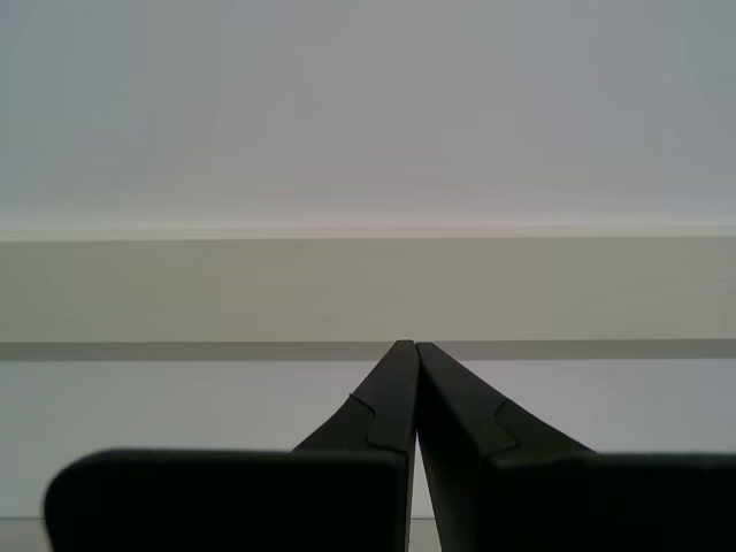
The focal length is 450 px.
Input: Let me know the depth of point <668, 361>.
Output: approximately 38.6 centimetres
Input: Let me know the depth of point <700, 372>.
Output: approximately 39.1 centimetres
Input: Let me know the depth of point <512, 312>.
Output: approximately 35.1 centimetres
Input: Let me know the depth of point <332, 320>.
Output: approximately 36.0 centimetres
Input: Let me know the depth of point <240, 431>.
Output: approximately 40.8 centimetres
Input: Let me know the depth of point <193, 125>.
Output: approximately 32.4 centimetres
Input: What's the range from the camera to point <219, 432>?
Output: approximately 40.9 centimetres
